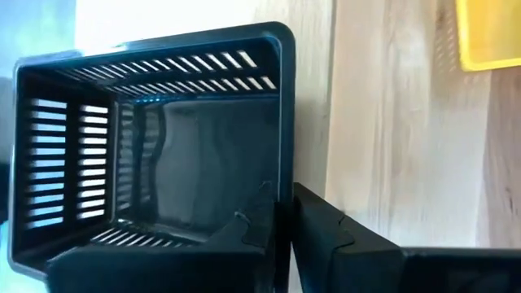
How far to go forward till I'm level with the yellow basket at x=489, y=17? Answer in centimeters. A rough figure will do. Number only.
16
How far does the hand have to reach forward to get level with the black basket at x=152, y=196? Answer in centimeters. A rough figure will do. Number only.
9
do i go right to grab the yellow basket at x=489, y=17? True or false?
True.
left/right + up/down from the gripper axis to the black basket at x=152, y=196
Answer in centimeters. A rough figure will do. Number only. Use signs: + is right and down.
-10, 5
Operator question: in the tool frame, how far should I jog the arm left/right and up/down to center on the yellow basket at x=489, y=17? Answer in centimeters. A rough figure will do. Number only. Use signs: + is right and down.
19, -9
